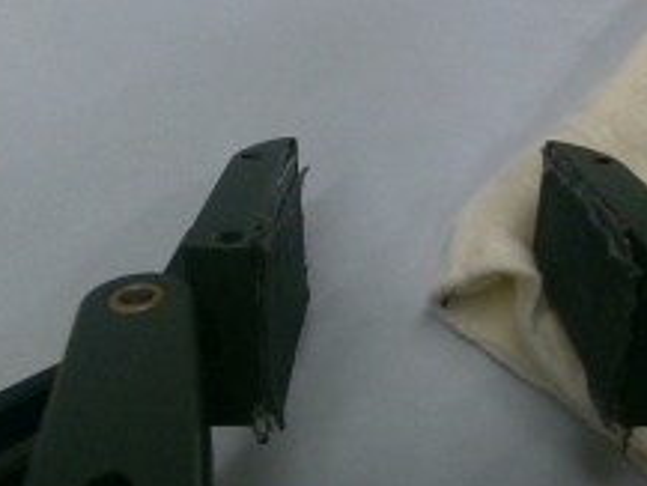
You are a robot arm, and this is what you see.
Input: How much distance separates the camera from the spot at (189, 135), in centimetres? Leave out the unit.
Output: 12.0
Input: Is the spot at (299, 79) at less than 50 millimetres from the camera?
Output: No.
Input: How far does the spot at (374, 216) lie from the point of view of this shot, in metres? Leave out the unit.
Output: 0.112
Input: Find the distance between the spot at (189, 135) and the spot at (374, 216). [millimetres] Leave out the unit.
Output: 37
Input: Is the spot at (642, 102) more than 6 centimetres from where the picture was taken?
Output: Yes.
